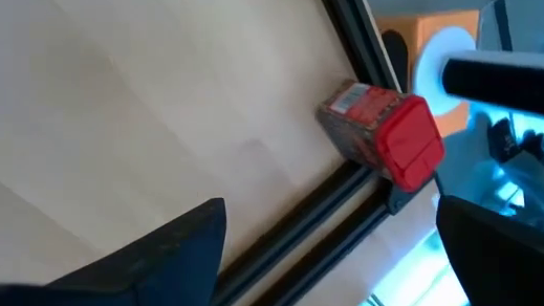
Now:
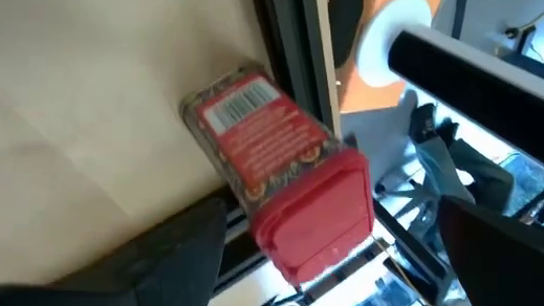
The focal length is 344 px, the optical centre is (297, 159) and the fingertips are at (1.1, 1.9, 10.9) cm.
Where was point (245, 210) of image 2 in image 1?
[368, 137]
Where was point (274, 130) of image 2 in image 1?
[371, 100]
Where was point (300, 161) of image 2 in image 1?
[390, 106]
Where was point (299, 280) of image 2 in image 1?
[409, 184]
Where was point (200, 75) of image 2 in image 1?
[323, 91]
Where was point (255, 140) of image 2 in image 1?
[363, 107]
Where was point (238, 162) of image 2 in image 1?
[358, 118]
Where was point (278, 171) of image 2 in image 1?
[380, 113]
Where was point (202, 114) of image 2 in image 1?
[330, 108]
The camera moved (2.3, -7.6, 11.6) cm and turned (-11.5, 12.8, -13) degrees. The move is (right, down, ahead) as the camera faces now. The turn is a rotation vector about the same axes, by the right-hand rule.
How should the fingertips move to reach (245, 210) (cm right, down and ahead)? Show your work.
Same point in image 1: (368, 137)
Lens distortion: small
Without the rotation = (368, 137) rotated by (11.5, -12.8, 13) degrees = (303, 76)
Parallax in y = 76 - 210 = -134 px
Pixels from centre = 76 - 159 = -83 px
Depth = (focal length * move down - pixels from centre * move ahead) / parallax = (344 * (-7.6) - (-83) * 11.6) / (-134) = (-2614.4 - (-962.8)) / (-134) = -1651.6 / (-134) = 12.3 cm
Right of the camera = (x - centre x) * depth / focal length = (245 - 297) * 12.3 / 344 = -1.9 cm
Down from the camera = (y - centre y) * depth / focal length = (210 - 159) * 12.3 / 344 = 1.8 cm
Offset = (right, down, depth) - fingertips = (-1.9, 1.8, 12.3) - (1.1, 1.9, 10.9) = (-3.0, -0.1, 1.4) cm
Between the fingers? maybe
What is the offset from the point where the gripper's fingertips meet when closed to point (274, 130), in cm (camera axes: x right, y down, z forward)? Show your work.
Same point in image 1: (371, 100)
Lens distortion: small
Without the rotation = (371, 100) rotated by (11.5, -12.8, 13) degrees = (315, 39)
Parallax in y = 39 - 130 = -91 px
Pixels from centre = 39 - 159 = -120 px
Depth = (focal length * move down - pixels from centre * move ahead) / parallax = (344 * (-7.6) - (-120) * 11.6) / (-91) = (-2614.4 - (-1392)) / (-91) = -1222.4 / (-91) = 13.4 cm
Right of the camera = (x - centre x) * depth / focal length = (274 - 297) * 13.4 / 344 = -0.9 cm
Down from the camera = (y - centre y) * depth / focal length = (130 - 159) * 13.4 / 344 = -1.1 cm
Offset = (right, down, depth) - fingertips = (-0.9, -1.1, 13.4) - (1.1, 1.9, 10.9) = (-2.0, -3.0, 2.5) cm
Between the fingers? no
